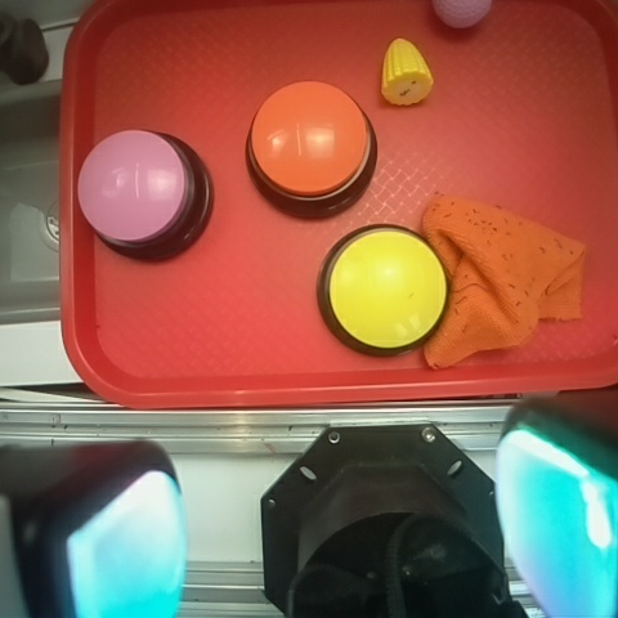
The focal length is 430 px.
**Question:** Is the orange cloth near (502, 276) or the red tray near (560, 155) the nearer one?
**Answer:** orange cloth

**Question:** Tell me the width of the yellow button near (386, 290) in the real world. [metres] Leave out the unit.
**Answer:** 0.081

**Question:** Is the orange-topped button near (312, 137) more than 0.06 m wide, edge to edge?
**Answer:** Yep

